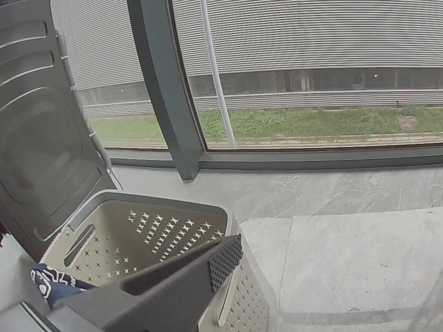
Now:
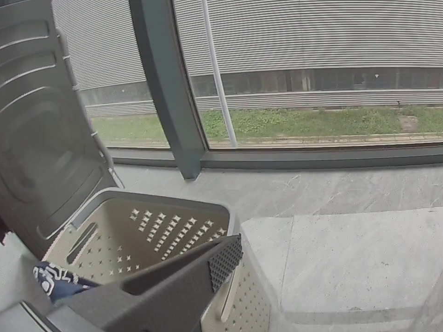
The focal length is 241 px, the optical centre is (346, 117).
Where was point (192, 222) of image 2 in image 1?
[190, 224]
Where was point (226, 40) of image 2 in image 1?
[225, 40]
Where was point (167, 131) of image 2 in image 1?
[165, 131]
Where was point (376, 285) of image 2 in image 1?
[375, 286]
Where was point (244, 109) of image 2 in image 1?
[243, 109]
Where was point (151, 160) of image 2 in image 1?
[149, 161]
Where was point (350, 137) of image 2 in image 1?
[348, 137]
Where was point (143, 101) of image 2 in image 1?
[142, 101]
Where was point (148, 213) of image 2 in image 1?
[145, 215]
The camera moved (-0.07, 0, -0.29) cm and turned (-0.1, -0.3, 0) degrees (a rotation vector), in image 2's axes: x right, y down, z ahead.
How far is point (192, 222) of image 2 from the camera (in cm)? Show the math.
Match in image 1: (190, 224)
Lens distortion: too large to triangulate
Estimated depth ≈ 40.6 cm
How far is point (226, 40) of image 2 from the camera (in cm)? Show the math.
Match in image 1: (225, 40)
Lens distortion: too large to triangulate
Estimated depth ≈ 83.7 cm
